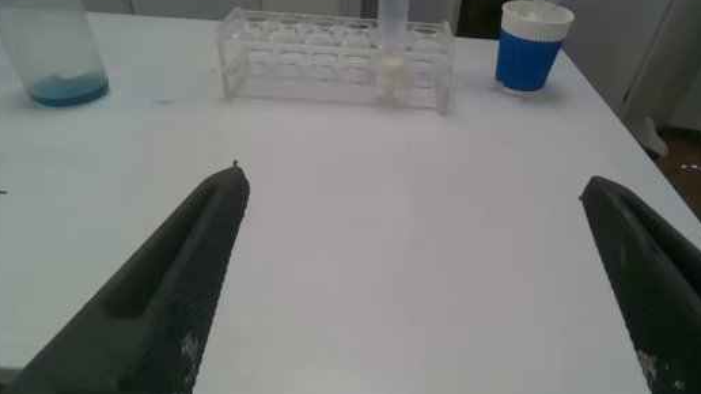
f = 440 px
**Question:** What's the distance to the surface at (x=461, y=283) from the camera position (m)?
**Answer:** Depth: 0.289 m.

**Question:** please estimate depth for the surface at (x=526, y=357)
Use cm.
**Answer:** I'd estimate 24.7 cm.

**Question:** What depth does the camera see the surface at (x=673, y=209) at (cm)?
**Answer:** The camera is 35.1 cm from the surface at (x=673, y=209).

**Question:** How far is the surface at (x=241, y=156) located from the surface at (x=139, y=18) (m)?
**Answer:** About 0.402 m, straight-line.

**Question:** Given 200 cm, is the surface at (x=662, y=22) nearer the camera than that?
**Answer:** yes

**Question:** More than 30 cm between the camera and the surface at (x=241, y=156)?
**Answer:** yes

